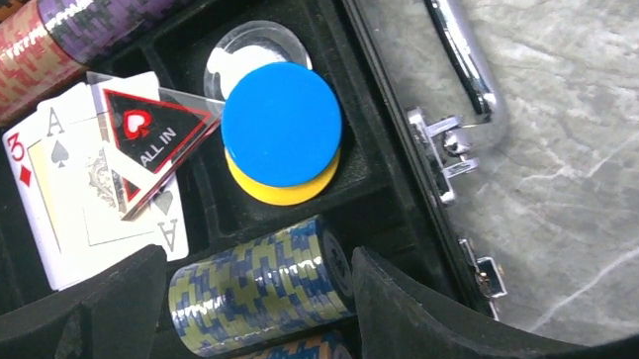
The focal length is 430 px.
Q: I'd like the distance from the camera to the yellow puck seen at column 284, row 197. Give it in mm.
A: 182 millimetres or so.
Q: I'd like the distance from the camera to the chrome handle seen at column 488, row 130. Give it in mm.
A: 161 millimetres or so.
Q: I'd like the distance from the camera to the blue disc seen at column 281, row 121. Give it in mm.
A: 171 millimetres or so.
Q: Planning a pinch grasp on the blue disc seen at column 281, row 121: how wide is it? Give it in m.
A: roughly 0.05 metres
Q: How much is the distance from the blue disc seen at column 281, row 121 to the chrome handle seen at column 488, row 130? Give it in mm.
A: Best guess: 79 millimetres.
